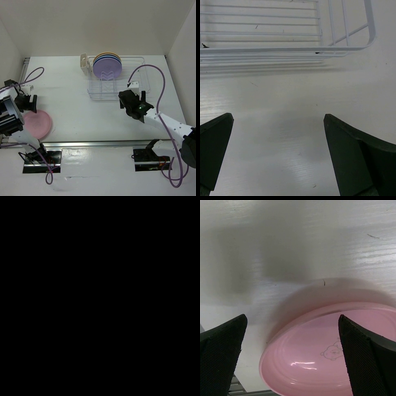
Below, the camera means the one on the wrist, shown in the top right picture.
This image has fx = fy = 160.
How far off are the gripper fingertips from the dish rack seen at (272, 51)? Answer: About 6.8 cm.
